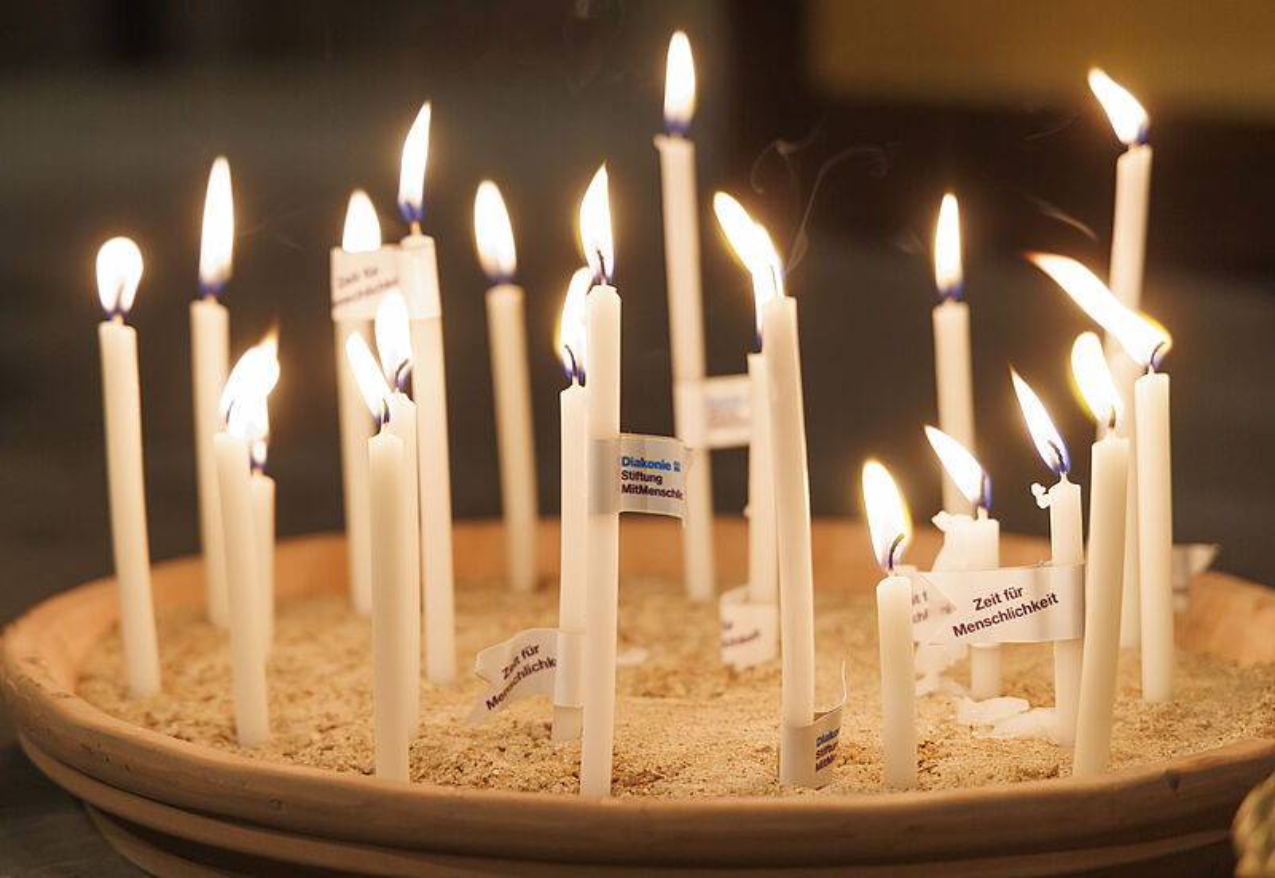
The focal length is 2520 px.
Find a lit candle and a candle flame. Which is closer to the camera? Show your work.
Lit candle: pixel (600, 505), depth ≈ 78.2 cm
Candle flame: pixel (217, 230), depth ≈ 99.0 cm
Comparison: 78.2 < 99.0
Answer: lit candle
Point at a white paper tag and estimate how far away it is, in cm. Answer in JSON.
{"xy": [1011, 604], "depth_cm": 80.8}
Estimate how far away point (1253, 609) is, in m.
0.963
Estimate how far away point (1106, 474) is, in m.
0.774
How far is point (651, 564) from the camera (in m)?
1.146
